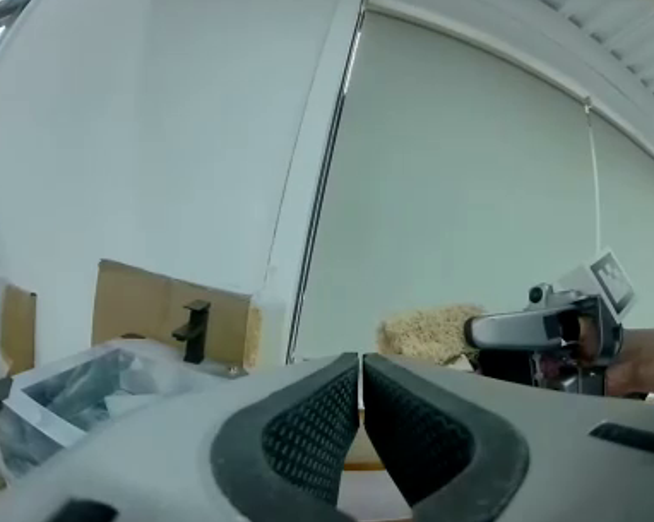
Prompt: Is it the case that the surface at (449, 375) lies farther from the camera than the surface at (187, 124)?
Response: No.

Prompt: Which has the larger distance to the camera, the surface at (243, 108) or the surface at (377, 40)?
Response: The surface at (377, 40).

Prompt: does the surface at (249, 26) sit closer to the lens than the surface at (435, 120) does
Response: Yes.

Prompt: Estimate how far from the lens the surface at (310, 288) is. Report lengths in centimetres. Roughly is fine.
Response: Approximately 105 centimetres.

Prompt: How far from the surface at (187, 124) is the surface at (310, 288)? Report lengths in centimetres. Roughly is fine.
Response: Approximately 79 centimetres.

